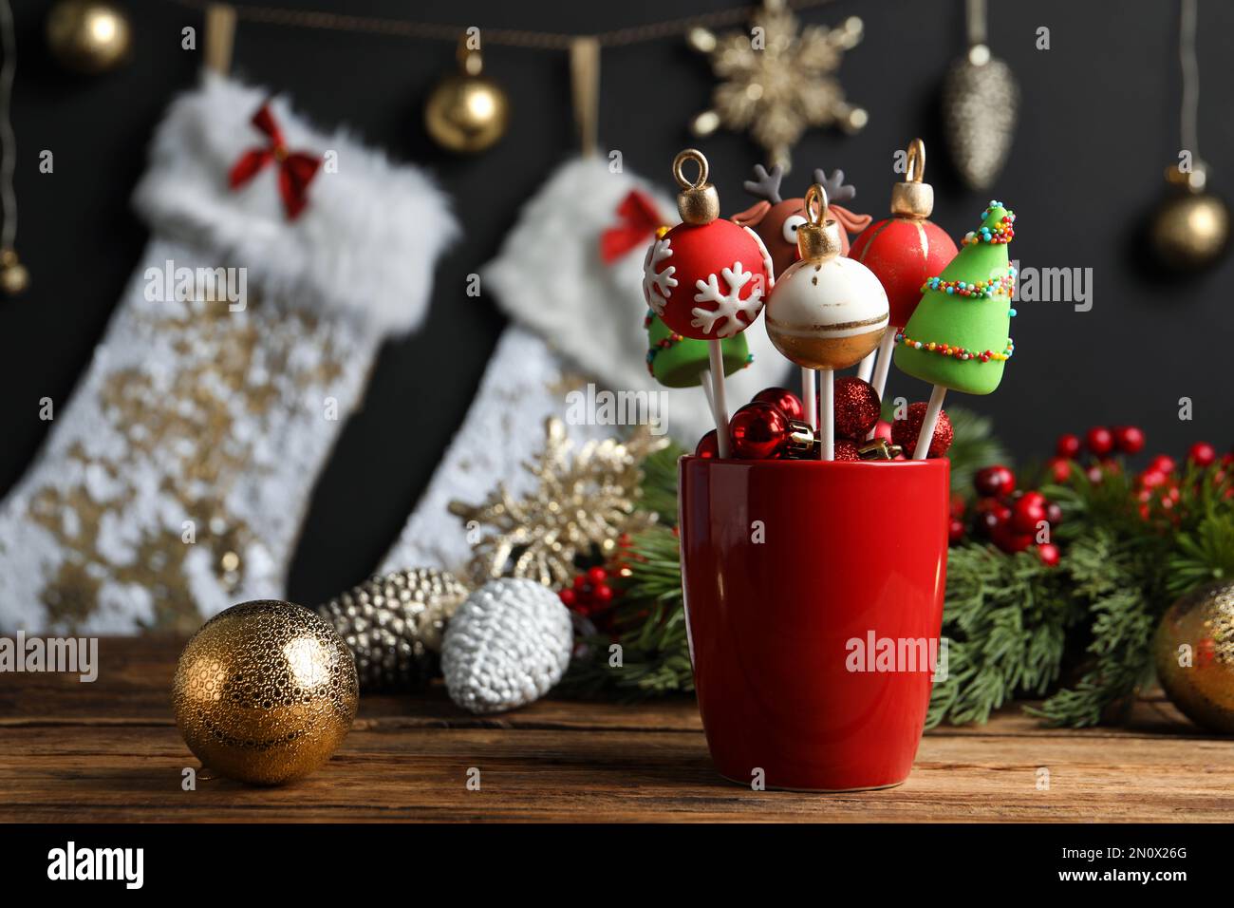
Q: gripper aperture needed for the red ceramic cup, in cm? Just the number.
A: 8.0
Q: need width of the white and gold ball cake pop at (826,299)
Give it in cm. Just the number.
A: 3.6
Q: In this picture, how far from the camera is the white and gold ball cake pop at (826,299), in cm? Just the number.
A: 54.8
Q: How far should the jaws open to grab the gold glitter bauble at (264,692), in cm? Just the number.
A: 5.8
Q: Camera distance of the gold glitter bauble at (264,692), in cm? Just the number.
A: 57.2
Q: I'd like to know the distance between the red cake pop with snowflake at (707,277) and the white and gold ball cake pop at (826,299). Give it in cm. Just the number.
A: 3.8
